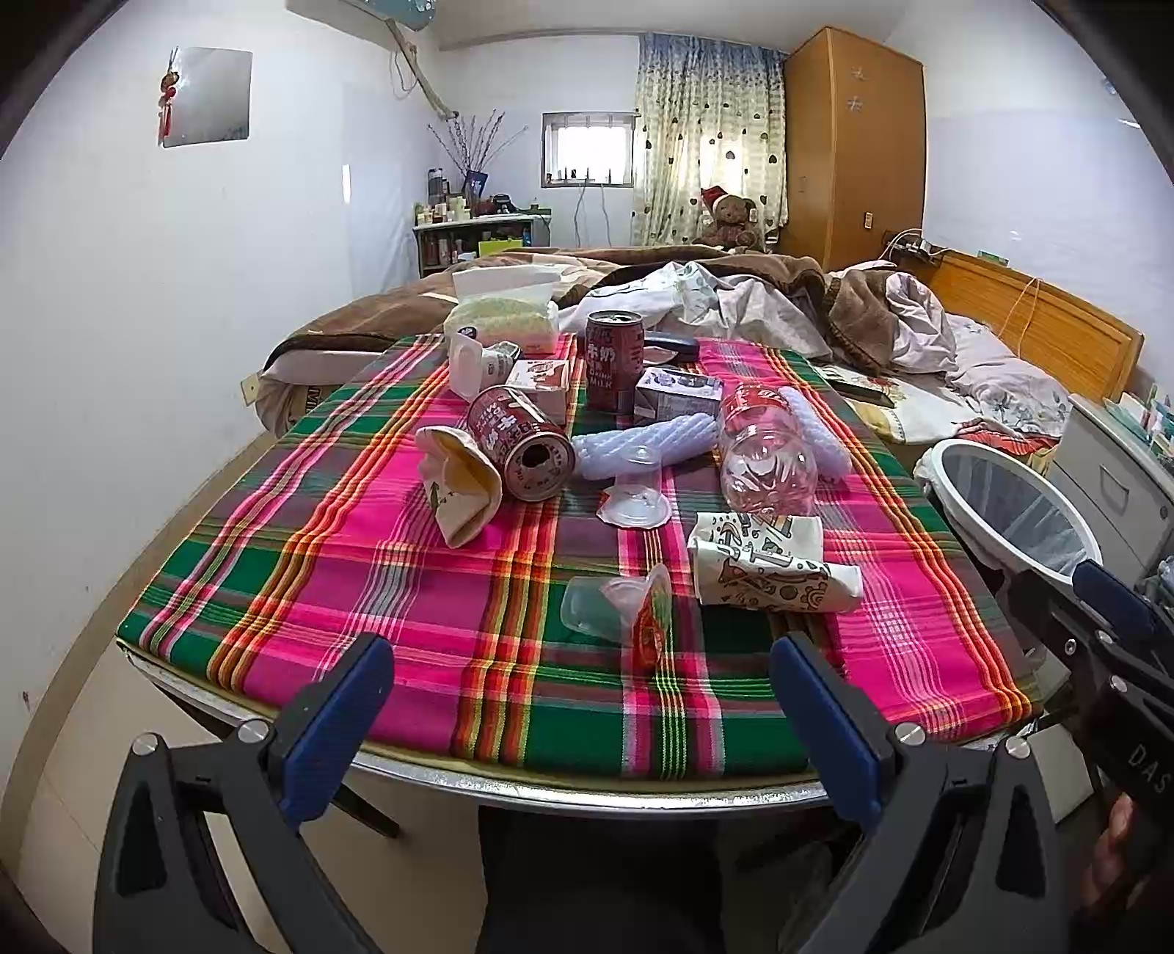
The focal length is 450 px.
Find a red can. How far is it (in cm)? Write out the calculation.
Location: (613, 332)
Endpoints: (586, 362), (642, 362)
Size in pixels = 642 - 586 = 56 px
Real size ≈ 4.7 cm
Depth = focal length · real size / size in pixels = 450 · 4.7 / 56 = 37.8 cm
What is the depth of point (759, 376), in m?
0.476
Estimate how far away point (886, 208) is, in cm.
140.2
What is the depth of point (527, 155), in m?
2.103
